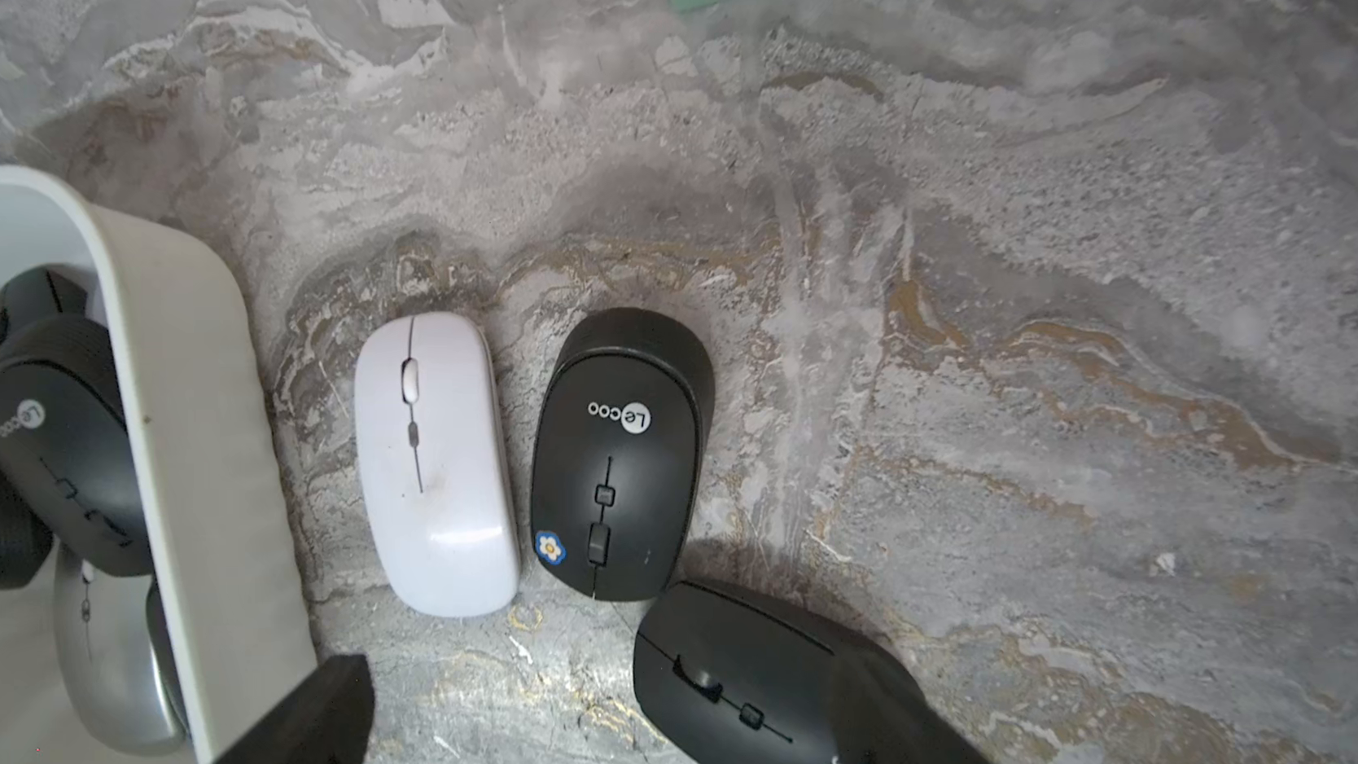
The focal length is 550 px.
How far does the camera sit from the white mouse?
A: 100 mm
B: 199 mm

B

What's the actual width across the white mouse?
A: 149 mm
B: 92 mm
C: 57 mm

C

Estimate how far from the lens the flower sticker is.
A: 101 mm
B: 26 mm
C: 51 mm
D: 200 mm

D

